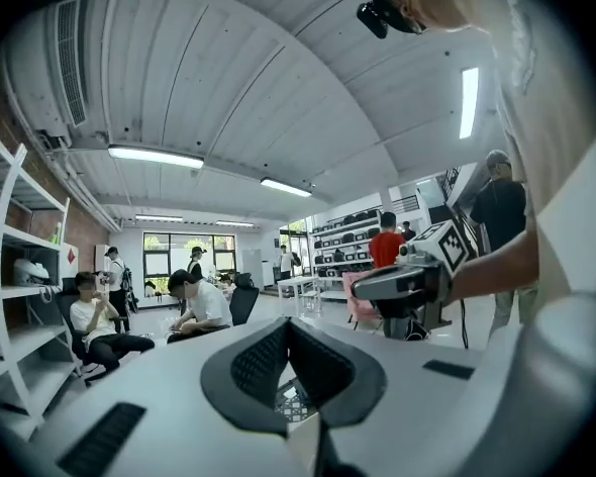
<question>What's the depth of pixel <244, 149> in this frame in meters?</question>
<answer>roughly 2.10 metres</answer>
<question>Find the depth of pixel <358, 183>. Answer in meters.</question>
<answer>roughly 3.70 metres</answer>
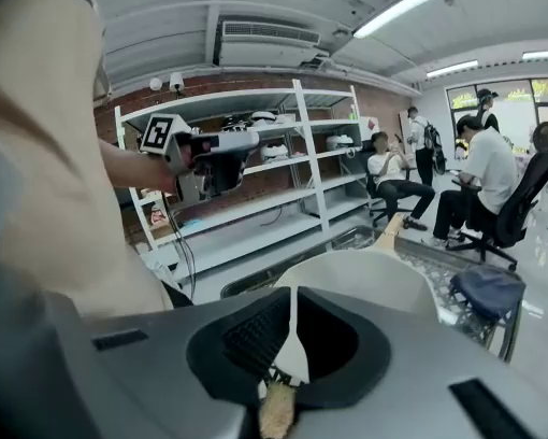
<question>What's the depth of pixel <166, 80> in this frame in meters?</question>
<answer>roughly 1.58 metres</answer>
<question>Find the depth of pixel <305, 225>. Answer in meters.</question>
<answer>roughly 2.16 metres</answer>
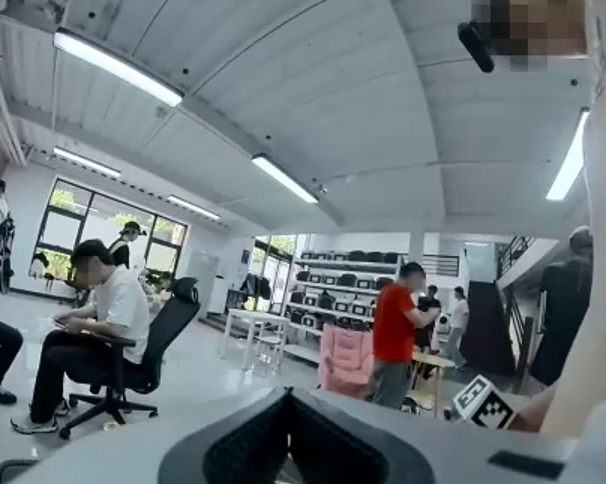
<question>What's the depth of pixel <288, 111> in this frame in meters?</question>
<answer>roughly 2.27 metres</answer>
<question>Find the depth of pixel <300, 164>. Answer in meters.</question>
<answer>roughly 3.16 metres</answer>
